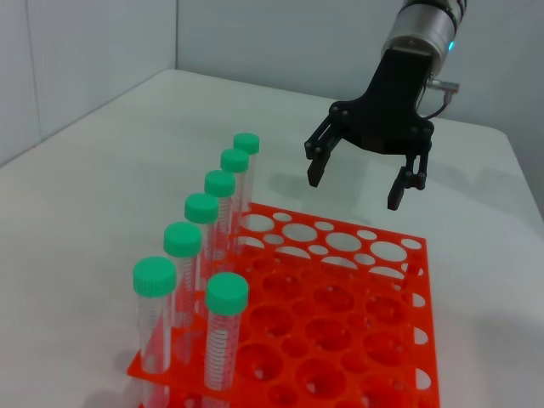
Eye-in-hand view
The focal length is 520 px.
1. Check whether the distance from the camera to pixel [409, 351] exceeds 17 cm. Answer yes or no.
yes
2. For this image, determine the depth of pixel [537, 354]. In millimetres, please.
It's 418 mm away.
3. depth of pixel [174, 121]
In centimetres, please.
Looks like 72.7 cm.
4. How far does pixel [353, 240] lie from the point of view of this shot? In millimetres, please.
Roughly 514 mm.
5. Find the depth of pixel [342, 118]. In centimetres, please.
Depth: 48.3 cm.
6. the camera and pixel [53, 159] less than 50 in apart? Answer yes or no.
yes
